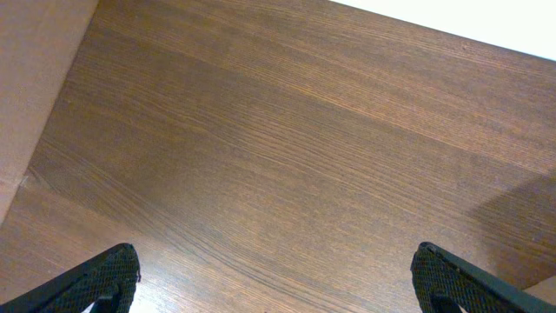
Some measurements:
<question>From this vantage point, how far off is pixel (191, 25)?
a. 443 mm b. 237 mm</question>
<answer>a. 443 mm</answer>
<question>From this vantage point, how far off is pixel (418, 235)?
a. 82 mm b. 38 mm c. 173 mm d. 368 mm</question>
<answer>d. 368 mm</answer>
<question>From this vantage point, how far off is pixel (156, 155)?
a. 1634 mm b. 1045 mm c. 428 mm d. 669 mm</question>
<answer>c. 428 mm</answer>
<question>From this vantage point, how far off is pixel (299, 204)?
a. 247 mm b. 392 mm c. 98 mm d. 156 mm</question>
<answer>b. 392 mm</answer>
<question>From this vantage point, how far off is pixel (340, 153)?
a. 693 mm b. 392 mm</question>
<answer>b. 392 mm</answer>
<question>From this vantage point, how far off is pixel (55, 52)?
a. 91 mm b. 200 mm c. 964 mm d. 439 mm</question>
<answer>d. 439 mm</answer>
